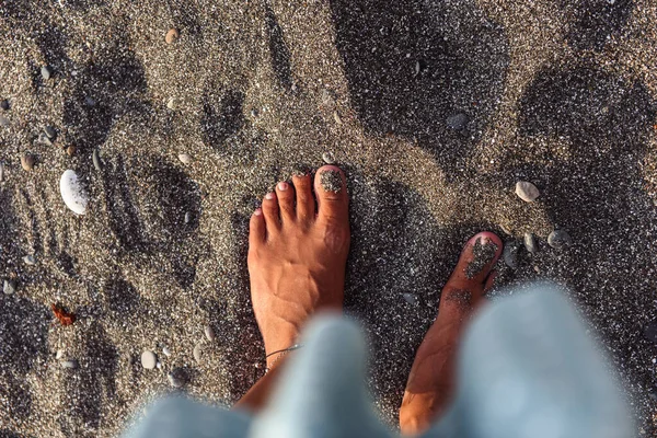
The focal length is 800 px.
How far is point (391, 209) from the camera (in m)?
0.780
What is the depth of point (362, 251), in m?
0.803
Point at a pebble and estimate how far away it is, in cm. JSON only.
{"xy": [73, 193], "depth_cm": 79.5}
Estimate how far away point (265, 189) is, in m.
0.808
